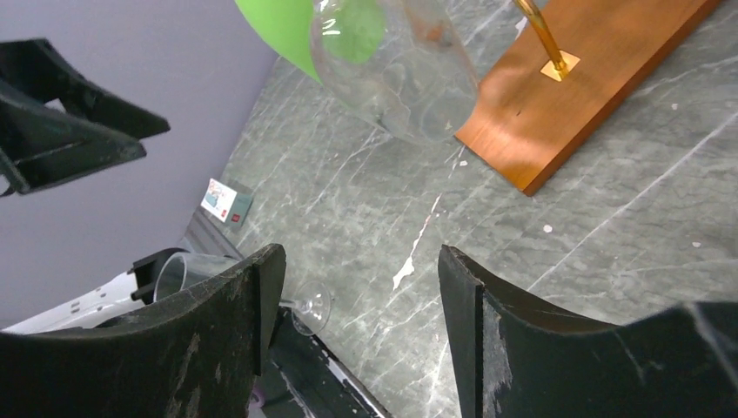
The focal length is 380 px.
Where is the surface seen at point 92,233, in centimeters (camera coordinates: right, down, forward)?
(-50.1, 4.7, 66.1)

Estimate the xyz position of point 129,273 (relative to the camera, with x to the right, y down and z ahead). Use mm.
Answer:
(-306, 82, 465)

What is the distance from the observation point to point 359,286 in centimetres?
43.5

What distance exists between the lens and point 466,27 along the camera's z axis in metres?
0.45

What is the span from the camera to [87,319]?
1.386 feet

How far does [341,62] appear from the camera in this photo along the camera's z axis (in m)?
0.18

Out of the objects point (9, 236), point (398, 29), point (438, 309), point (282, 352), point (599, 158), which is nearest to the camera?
point (398, 29)

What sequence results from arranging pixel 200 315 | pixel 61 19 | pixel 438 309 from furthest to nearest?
pixel 61 19, pixel 438 309, pixel 200 315

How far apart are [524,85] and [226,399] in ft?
1.16

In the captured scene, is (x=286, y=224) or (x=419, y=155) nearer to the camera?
(x=419, y=155)

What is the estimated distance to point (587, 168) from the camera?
12.35 inches

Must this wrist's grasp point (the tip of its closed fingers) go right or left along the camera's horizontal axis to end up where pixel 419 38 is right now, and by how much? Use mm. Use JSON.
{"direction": "right", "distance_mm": 26}

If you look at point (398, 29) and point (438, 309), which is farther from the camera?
point (438, 309)

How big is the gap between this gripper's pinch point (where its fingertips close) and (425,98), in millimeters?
97

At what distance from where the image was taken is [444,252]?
13.9 cm

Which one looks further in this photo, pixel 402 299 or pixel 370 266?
pixel 370 266

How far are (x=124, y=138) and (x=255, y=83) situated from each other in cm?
50.8

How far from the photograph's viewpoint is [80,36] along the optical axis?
56.6 centimetres

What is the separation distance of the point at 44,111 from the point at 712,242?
1.540 feet

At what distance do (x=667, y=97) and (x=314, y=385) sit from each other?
440 mm

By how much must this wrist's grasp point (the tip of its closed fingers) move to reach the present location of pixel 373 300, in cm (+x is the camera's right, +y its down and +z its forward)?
(0.3, 8.4, 26.7)

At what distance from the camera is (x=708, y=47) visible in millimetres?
283

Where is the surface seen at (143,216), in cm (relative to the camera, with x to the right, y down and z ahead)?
(-43.8, 1.7, 70.6)

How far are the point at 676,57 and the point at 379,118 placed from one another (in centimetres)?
26.2

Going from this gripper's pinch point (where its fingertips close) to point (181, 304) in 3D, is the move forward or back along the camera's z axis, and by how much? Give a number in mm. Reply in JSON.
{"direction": "back", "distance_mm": 64}

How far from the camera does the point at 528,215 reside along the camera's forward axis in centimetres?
33.4

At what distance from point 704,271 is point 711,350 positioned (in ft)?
0.94
